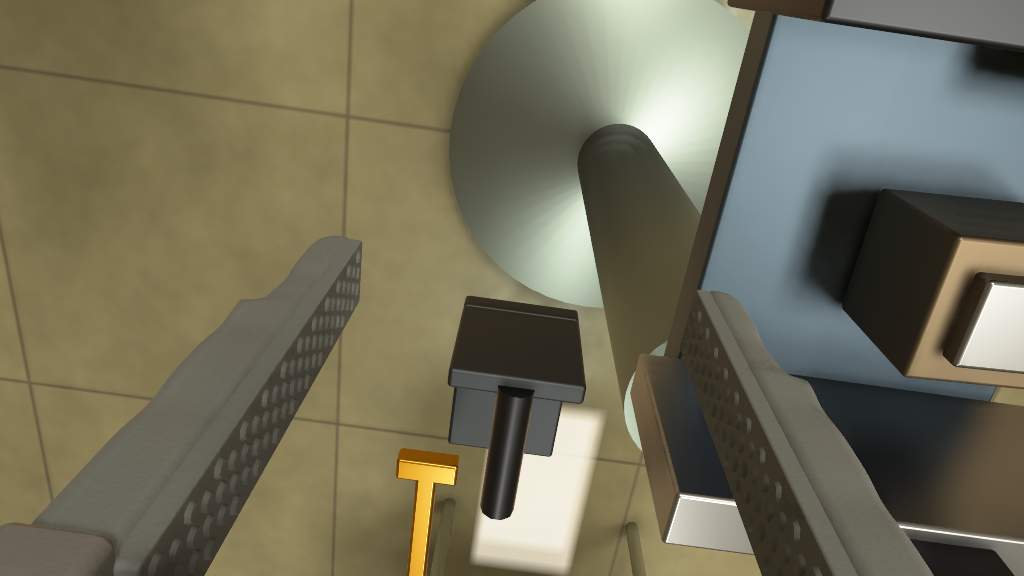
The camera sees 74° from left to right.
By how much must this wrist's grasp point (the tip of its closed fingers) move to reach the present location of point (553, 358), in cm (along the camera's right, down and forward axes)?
(1.6, 3.0, 14.2)

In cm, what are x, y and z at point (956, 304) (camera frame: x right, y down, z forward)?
(16.5, 0.6, 25.3)

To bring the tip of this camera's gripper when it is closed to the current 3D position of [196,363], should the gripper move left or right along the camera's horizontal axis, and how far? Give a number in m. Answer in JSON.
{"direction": "left", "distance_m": 0.053}

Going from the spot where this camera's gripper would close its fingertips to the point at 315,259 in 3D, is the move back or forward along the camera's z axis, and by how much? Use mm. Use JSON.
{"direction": "back", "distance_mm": 20}

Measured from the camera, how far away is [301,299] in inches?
5.17

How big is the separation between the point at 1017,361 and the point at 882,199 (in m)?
0.083

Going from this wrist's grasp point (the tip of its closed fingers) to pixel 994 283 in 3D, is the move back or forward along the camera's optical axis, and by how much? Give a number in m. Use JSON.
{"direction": "forward", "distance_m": 0.071}

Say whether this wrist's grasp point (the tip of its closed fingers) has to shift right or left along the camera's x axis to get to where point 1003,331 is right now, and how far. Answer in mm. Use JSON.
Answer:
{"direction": "right", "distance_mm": 175}

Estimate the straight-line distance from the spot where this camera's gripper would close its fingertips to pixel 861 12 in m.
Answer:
0.114

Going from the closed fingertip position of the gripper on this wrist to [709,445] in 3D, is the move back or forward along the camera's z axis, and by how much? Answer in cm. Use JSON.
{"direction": "forward", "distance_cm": 10.6}

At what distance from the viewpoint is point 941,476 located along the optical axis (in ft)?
0.907

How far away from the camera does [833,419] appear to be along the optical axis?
0.305 m

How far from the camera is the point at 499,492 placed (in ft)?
1.011

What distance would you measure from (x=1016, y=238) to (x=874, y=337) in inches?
2.57

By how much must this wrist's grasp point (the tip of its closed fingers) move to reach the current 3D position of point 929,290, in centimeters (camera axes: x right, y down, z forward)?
(15.4, -0.1, 8.8)

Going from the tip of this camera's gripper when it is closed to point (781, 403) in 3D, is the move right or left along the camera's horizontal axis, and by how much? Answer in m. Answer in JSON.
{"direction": "right", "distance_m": 0.045}

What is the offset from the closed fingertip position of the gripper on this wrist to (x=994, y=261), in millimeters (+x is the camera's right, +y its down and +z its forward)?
(171, -11, 77)

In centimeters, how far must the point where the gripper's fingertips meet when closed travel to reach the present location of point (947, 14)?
13.2

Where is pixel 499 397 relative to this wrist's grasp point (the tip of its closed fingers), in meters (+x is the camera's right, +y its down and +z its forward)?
(-0.009, 0.045, 0.123)
